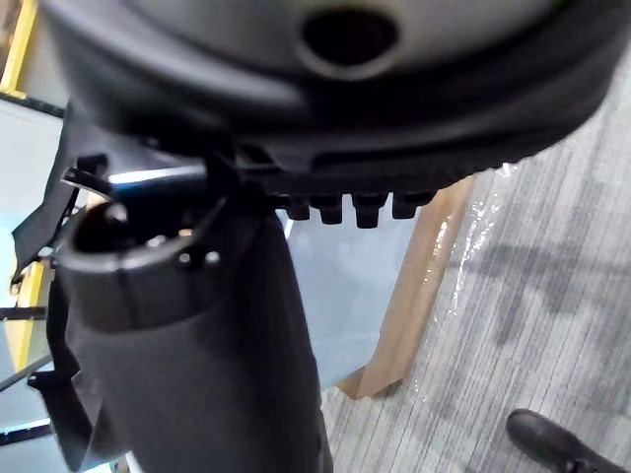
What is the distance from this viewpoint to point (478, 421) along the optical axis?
1.972 feet

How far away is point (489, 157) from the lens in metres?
0.061

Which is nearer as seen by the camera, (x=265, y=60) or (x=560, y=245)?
(x=265, y=60)

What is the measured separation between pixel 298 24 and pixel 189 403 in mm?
63

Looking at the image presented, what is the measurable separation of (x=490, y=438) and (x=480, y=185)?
51.1 centimetres

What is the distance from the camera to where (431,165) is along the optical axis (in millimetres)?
62

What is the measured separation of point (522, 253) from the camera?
59.3 centimetres

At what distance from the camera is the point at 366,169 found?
6.2 cm

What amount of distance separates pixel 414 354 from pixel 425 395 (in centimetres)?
8.8

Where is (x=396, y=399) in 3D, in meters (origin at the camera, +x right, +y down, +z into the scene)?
(0.178, 0.377, 0.711)

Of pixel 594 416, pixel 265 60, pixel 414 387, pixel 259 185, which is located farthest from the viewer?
pixel 414 387

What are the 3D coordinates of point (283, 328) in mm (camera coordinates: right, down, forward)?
(-8, 19, 65)

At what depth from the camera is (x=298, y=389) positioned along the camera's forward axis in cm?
7.0

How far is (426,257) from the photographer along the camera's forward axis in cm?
62.7

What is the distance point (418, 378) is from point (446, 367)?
72 mm

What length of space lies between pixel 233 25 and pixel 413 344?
2.375 feet

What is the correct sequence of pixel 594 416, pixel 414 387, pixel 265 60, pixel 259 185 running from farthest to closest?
pixel 414 387
pixel 594 416
pixel 259 185
pixel 265 60

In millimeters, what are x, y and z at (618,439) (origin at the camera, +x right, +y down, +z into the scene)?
(484, 324, 468)

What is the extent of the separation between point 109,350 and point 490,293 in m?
0.689

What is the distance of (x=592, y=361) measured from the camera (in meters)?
0.509

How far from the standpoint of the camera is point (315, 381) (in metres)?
0.082

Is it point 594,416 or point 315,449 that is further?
point 594,416

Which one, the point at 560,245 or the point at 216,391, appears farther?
the point at 560,245
